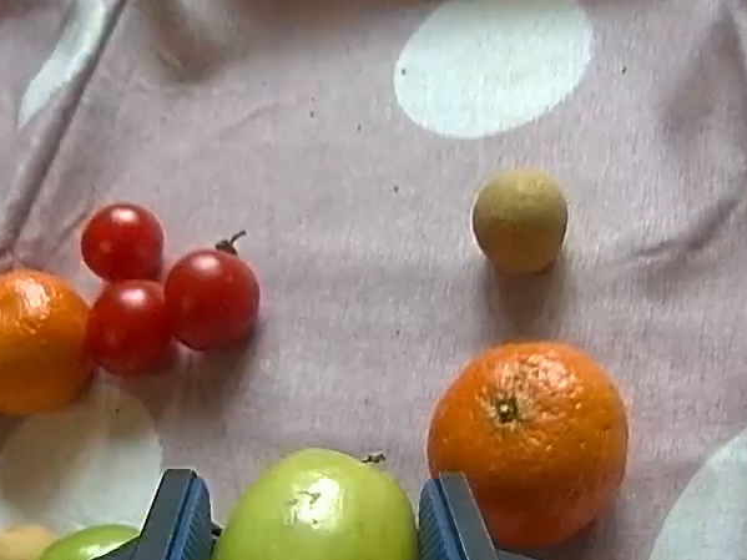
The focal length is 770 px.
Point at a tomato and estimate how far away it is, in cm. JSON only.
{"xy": [121, 237], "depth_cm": 24.9}
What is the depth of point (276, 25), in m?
0.292
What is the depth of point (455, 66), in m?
0.250
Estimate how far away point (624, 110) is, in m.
0.213
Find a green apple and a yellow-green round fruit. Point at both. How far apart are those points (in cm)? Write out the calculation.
Green apple: pixel (316, 553), depth ~ 11.2 cm
Yellow-green round fruit: pixel (523, 210), depth ~ 18.7 cm
Gap in the image plane ~ 8.0 cm
Depth gap = 18.7 - 11.2 = 7.5 cm
Distance = sqrt(gap in the image plane**2 + depth gap**2) = sqrt(8.0**2 + 7.5**2) = 11.0 cm
